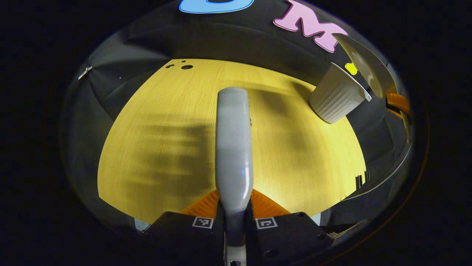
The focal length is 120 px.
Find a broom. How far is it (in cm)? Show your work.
Position in the image: (233, 144)
Endpoints: (215, 177), (253, 176)
Span in pixels = √((253 − 215)² + (177 − 176)²) = 38 px
Real span ≈ 3.6 cm
Depth = focal length × real span / span in pixels = 120 × 3.6 / 38 = 11.4 cm
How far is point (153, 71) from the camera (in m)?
0.447
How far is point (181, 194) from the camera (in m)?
0.187
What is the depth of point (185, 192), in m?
0.192
